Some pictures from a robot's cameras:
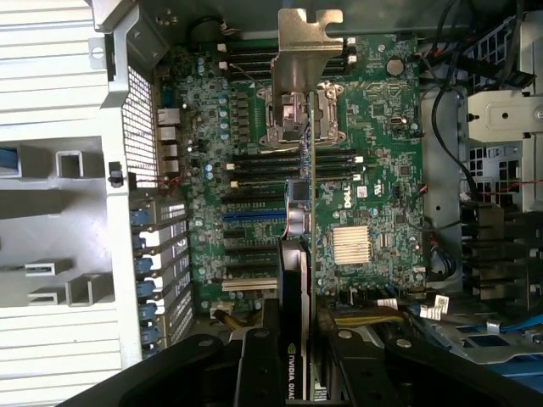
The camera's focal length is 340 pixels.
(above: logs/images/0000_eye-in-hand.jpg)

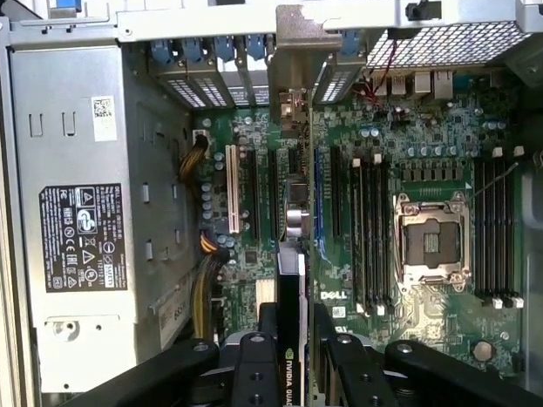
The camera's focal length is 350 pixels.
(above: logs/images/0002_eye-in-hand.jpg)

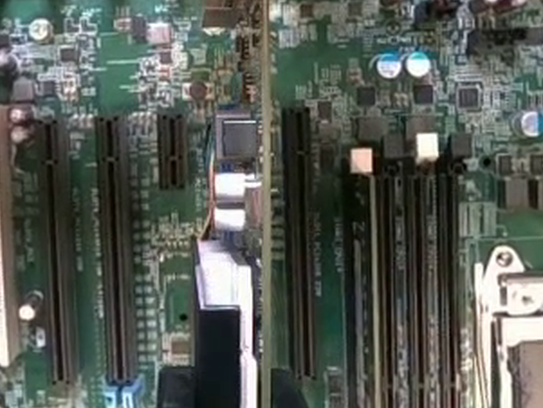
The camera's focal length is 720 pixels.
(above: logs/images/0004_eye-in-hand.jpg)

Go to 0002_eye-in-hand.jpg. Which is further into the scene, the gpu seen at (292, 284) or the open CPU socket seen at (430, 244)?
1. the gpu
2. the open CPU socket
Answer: 2. the open CPU socket
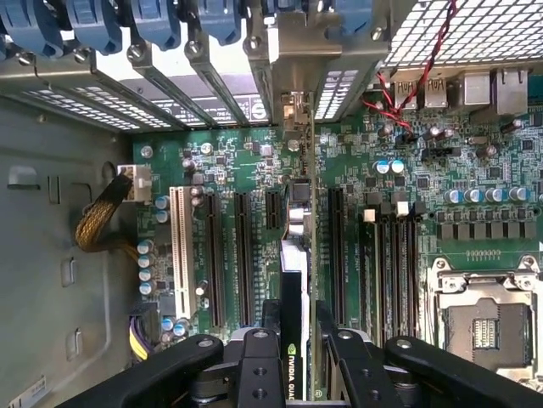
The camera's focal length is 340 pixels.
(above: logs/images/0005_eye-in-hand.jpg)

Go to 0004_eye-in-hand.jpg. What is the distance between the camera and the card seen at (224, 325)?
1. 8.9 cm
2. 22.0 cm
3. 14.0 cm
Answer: 3. 14.0 cm
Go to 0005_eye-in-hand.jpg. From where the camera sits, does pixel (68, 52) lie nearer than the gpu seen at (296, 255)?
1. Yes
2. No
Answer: 1. Yes
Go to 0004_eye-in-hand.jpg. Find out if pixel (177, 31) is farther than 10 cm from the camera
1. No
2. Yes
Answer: 2. Yes
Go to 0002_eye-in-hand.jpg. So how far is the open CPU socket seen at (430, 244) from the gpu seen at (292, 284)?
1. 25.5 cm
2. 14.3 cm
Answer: 1. 25.5 cm
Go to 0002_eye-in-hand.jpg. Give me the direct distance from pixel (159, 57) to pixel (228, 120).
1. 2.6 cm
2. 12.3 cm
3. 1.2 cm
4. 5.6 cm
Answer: 2. 12.3 cm
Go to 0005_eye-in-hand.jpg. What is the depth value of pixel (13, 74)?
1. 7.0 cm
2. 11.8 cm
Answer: 2. 11.8 cm
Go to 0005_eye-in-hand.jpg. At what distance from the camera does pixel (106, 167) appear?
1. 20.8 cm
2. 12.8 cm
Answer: 1. 20.8 cm
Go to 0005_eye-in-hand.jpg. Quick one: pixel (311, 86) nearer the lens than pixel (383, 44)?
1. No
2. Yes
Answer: 1. No
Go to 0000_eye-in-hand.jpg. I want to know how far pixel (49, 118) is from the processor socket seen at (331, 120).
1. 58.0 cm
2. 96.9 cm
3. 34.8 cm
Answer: 3. 34.8 cm
